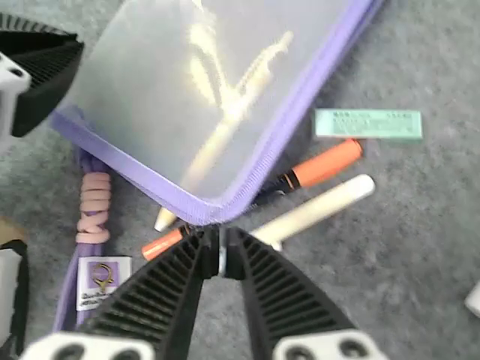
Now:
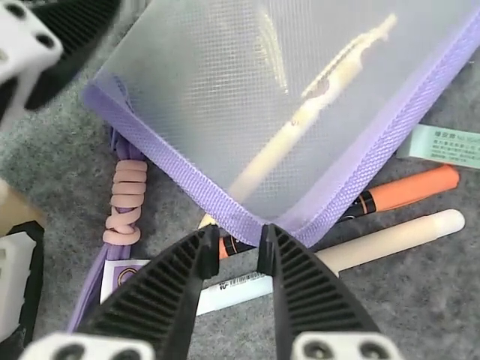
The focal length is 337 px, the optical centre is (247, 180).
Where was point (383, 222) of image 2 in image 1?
[310, 194]
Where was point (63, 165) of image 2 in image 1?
[40, 187]
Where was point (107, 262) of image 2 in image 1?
[81, 258]
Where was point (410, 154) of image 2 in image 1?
[318, 133]
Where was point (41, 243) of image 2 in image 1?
[26, 257]
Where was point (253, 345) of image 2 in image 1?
[218, 322]
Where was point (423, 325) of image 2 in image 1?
[360, 279]
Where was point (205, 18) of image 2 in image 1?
[146, 55]
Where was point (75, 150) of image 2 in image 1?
[49, 173]
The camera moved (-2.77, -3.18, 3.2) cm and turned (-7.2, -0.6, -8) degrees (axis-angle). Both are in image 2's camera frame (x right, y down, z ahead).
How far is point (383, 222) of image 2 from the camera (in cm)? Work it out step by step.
In image 1: (310, 194)
Lens distortion: small
With the camera's turn undone = (310, 194) rotated by (7.2, 0.6, 8) degrees = (314, 161)
Disparity in x = 314 − 383 = -69 px
Pixels from centre = 314 − 247 = 67 px
Depth = (focal length × move right − pixels from centre × move ahead) / disparity = (337 × (-2.77) − 67 × 3.2) / (-69) = (-933.49 − 214.4) / (-69) = -1147.89 / (-69) = 16.6 cm
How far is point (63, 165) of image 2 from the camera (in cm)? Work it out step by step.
In image 1: (40, 187)
Lens distortion: small
With the camera's turn undone = (40, 187) rotated by (7.2, 0.6, 8) degrees = (47, 116)
Disparity in y = 116 − 165 = -49 px
Pixels from centre = 116 − 180 = -64 px
Depth = (focal length × move down − pixels from centre × move ahead) / disparity = (337 × (-3.18) − (-64) × 3.2) / (-49) = (-1071.66 − (-204.8)) / (-49) = -866.86 / (-49) = 17.7 cm
